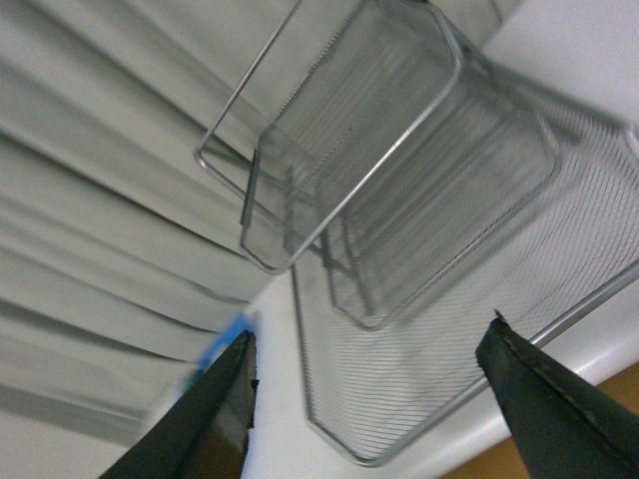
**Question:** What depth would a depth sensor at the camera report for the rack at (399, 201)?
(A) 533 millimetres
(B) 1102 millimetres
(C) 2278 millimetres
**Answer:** A

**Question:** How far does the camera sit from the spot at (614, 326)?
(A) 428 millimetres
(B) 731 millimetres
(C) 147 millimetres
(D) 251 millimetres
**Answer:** D

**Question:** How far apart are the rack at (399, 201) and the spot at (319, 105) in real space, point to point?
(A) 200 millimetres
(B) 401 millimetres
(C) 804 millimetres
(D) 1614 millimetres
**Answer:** A

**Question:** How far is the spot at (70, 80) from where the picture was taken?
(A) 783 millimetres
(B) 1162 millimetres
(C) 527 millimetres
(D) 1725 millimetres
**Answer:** C

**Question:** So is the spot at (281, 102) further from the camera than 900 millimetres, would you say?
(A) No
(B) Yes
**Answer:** A

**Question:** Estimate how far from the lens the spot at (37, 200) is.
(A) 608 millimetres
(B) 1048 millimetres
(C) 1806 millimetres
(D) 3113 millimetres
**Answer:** A

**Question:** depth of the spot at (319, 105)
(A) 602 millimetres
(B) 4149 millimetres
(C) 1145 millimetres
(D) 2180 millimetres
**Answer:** A

